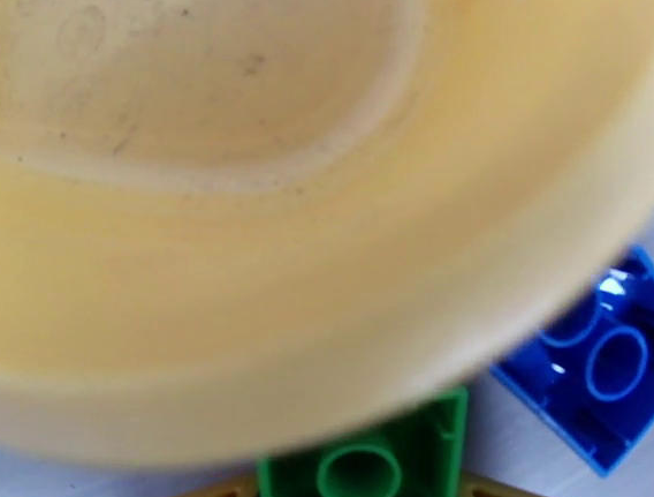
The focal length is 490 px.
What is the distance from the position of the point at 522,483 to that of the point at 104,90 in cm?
11.5

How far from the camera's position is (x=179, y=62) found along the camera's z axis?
0.077 m

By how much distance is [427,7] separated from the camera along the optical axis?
0.076 metres

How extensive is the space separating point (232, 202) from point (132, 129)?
0.023 metres

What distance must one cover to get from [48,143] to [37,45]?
2.1 centimetres

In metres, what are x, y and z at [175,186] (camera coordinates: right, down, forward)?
(-0.025, -0.011, 0.078)

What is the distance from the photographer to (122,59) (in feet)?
0.252

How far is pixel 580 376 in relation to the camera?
0.070 meters

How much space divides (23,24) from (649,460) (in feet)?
0.569

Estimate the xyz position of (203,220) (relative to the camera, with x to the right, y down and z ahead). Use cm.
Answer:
(-2.0, -0.5, 7.6)

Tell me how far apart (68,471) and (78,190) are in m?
0.061

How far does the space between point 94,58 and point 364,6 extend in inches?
1.96

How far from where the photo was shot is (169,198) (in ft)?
0.256

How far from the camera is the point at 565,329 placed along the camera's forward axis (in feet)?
0.221

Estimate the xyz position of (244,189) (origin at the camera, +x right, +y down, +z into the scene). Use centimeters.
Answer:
(-1.3, -1.0, 7.8)

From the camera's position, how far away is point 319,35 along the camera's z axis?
0.078 m

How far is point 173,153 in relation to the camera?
0.256 feet

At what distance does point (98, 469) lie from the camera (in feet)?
0.282
